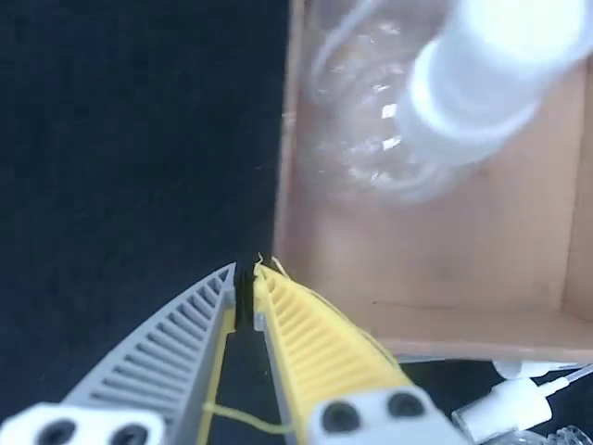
Of point (133,358) and point (142,133), which has the smaller depth?
A. point (133,358) B. point (142,133)
-> A
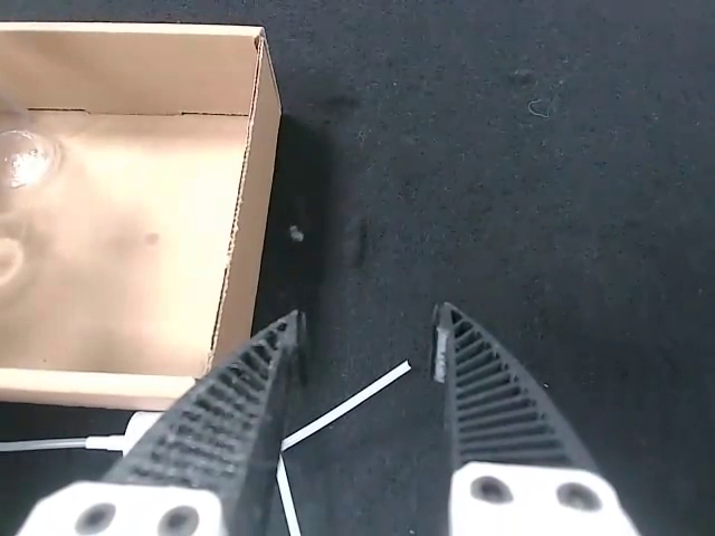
Of point (334,369) and point (370,104), which has the smaller depth?
A. point (334,369) B. point (370,104)
-> A
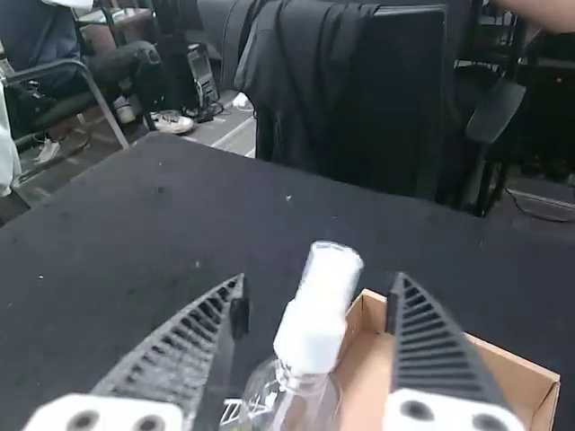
Of point (159,120) and point (40,247), which has the smaller depth?
A. point (40,247) B. point (159,120)
-> A
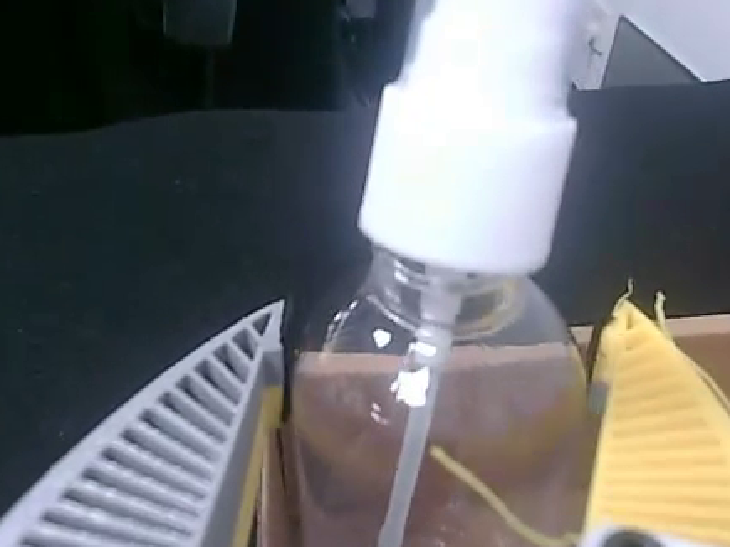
Of point (411,522) and point (599,69), which has the smaller depth?
A. point (599,69) B. point (411,522)
-> B
